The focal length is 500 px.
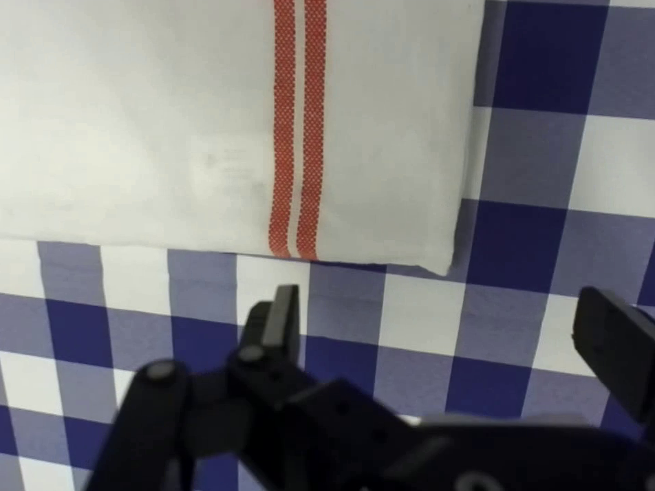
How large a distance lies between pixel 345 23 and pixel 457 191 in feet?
0.30

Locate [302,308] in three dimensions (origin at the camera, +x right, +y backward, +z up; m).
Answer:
(-0.014, -0.279, -0.035)

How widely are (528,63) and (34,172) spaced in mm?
254

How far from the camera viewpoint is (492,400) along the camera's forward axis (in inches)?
10.95

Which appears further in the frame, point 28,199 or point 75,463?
point 75,463

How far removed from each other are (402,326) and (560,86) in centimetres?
13.9

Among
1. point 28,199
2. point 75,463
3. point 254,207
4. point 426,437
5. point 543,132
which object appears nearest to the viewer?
point 426,437

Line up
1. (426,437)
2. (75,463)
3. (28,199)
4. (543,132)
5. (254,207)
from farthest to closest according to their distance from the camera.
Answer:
1. (75,463)
2. (28,199)
3. (254,207)
4. (543,132)
5. (426,437)

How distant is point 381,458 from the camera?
79 millimetres

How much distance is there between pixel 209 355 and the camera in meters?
0.30

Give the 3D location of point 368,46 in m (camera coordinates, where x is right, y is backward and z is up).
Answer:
(0.018, -0.222, 0.088)

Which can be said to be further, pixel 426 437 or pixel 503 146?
pixel 503 146

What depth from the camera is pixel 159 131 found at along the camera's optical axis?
0.25 metres

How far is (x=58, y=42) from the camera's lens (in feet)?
0.82

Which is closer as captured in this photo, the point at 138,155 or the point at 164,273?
the point at 138,155

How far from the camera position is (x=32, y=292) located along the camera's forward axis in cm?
31.0

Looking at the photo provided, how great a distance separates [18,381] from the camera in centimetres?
33.8

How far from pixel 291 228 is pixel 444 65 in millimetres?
105

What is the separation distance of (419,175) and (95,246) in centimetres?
18.5

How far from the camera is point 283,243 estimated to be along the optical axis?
0.26 m

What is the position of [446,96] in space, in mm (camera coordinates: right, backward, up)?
(53, -222, 66)

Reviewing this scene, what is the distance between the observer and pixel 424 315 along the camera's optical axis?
10.53 inches

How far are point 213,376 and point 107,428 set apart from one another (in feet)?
0.88
